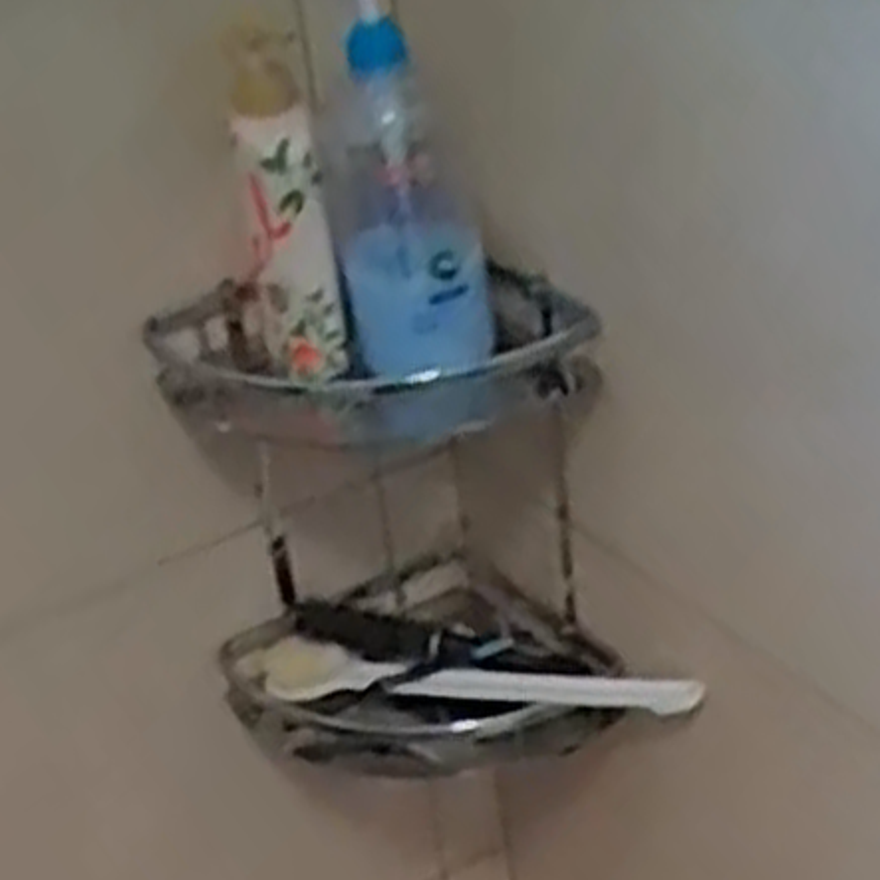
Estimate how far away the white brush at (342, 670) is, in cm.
103.3
